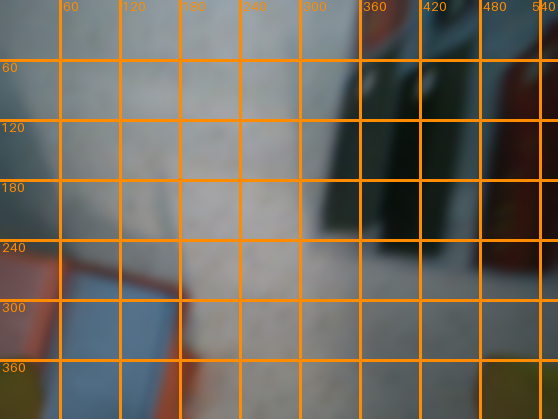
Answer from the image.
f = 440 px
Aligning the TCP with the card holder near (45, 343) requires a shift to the left.
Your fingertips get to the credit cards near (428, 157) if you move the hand 0.068 m right, 0.017 m up and 0.097 m forward.
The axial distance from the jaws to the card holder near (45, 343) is 0.120 m.
